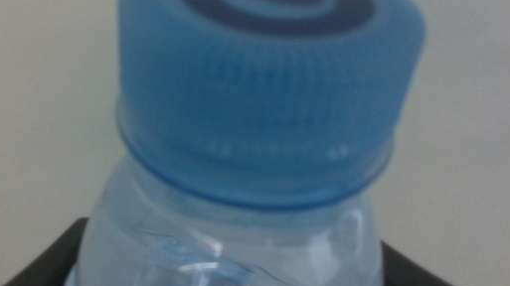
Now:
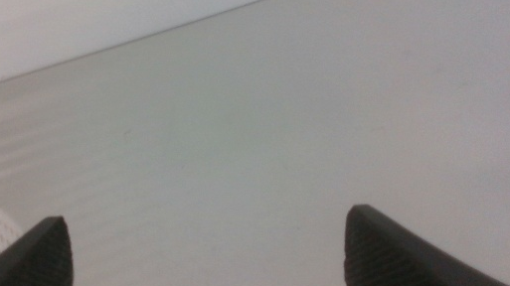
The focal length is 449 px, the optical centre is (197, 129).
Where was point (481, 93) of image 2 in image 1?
[418, 68]
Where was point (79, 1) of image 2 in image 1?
out of view
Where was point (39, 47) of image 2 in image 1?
out of view
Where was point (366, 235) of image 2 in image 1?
on the gripper
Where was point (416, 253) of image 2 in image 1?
on the gripper
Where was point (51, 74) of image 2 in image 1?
out of view
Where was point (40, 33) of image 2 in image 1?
out of view
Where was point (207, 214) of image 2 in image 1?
[53, 200]
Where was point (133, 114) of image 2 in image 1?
out of view
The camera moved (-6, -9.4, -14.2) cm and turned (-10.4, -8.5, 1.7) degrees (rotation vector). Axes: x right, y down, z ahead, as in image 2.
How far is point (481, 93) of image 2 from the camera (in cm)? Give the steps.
Match in image 1: (418, 68)
Lens distortion: small
Without the rotation = (418, 68) rotated by (10.4, 8.5, -1.7) degrees = (518, -37)
Parallax in y = -37 − 93 = -130 px
Pixels from centre = -37 − 129 = -166 px
Depth = (focal length × move down − pixels from centre × move ahead) / parallax = (449 × (-9.4) − (-166) × (-14.2)) / (-130) = (-4220.6 − 2357.2) / (-130) = -6577.8 / (-130) = 50.6 cm
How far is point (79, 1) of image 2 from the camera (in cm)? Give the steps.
Match in image 1: out of view, so can't triangulate
Depth ≈ 48.2 cm
